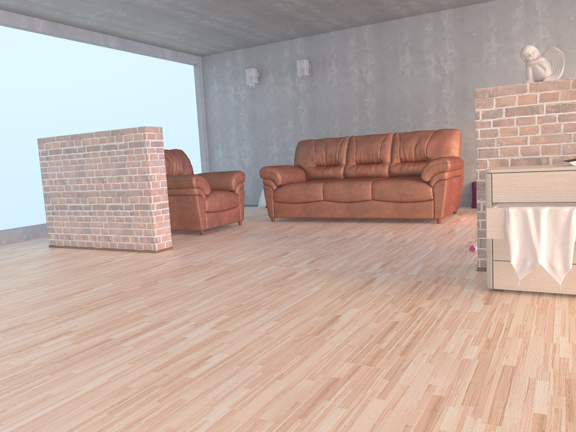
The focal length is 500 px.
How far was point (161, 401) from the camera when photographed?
5.06 ft

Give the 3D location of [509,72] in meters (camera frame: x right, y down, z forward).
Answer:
(2.67, -1.73, 6.02)

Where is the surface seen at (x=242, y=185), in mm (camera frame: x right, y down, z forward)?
(-524, -344, 5704)

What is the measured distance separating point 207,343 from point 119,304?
891 millimetres

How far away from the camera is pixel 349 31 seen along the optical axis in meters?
6.91

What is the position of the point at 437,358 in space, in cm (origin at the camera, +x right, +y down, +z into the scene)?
(52, 50, 174)

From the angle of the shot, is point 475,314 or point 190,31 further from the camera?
point 190,31

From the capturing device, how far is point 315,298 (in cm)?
258

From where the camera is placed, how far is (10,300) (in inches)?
114

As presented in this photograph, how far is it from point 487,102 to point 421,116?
3883 millimetres

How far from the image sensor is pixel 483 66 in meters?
6.15

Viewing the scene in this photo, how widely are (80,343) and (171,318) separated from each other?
0.42 meters

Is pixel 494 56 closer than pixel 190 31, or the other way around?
pixel 494 56

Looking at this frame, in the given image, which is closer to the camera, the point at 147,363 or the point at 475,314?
the point at 147,363

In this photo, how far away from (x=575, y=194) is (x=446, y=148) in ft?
10.9

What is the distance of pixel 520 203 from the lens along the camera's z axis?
8.25 feet

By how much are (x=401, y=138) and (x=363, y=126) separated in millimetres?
1280

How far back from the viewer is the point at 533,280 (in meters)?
2.40

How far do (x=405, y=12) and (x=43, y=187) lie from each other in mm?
4690

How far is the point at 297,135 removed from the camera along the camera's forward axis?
24.6 feet

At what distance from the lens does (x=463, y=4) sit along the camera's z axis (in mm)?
6090

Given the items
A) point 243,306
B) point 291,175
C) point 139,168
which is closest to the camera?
point 243,306

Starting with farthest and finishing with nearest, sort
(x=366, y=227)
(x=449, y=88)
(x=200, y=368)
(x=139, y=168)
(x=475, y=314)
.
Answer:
1. (x=449, y=88)
2. (x=366, y=227)
3. (x=139, y=168)
4. (x=475, y=314)
5. (x=200, y=368)
